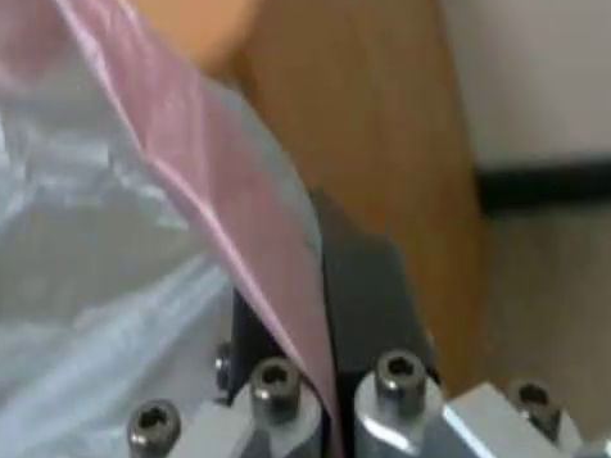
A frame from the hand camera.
In terms of depth, which comes first from the camera: the surface at <519, 90> or the surface at <204, 8>?
the surface at <204, 8>
Estimate how far from the lens the surface at <501, 230> is. Give it in millimeters.
about 734 mm
which one closer to camera, the surface at <582, 409> or the surface at <602, 205>?
the surface at <582, 409>
